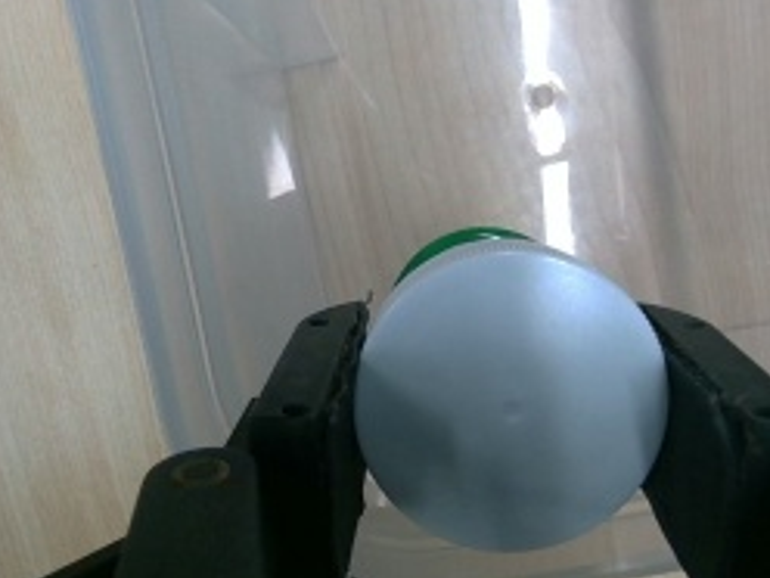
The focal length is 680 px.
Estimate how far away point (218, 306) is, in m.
0.188
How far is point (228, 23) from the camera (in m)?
0.176
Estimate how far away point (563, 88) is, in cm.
17.9
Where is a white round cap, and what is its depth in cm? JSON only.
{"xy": [510, 399], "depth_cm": 8.4}
